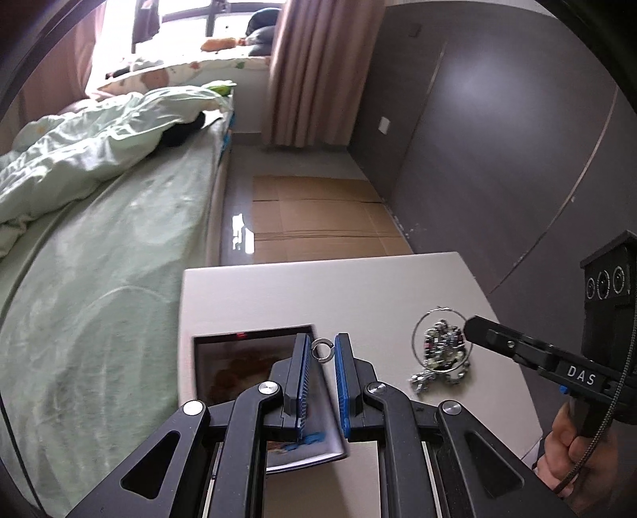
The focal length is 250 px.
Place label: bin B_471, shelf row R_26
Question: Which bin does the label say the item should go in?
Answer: The label says it should go in bin B_471.

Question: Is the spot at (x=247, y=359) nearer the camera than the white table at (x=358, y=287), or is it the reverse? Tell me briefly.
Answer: The spot at (x=247, y=359) is in front.

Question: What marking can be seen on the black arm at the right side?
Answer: It has the letters "DAS" printed on it in white.

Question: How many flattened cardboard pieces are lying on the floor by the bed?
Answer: Just one

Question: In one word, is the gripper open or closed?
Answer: Closed

